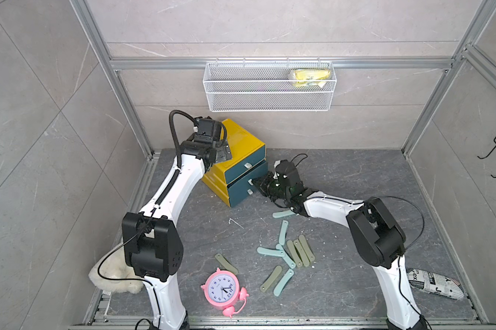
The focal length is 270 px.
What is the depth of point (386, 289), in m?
0.630
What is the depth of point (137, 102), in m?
1.079
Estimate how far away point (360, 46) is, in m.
0.908
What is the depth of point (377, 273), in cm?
61.0
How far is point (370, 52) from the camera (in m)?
0.921
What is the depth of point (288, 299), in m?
0.831
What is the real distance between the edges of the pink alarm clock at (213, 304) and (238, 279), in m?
0.099
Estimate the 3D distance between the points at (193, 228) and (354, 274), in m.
0.575
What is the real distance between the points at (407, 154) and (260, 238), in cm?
81.3
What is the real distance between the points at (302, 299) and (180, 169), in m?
0.553
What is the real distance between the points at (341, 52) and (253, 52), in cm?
29.8
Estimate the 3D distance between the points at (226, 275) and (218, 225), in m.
0.207
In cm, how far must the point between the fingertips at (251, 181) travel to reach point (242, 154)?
12.0
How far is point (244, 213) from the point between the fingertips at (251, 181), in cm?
13.3
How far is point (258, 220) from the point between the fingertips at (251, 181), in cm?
15.0
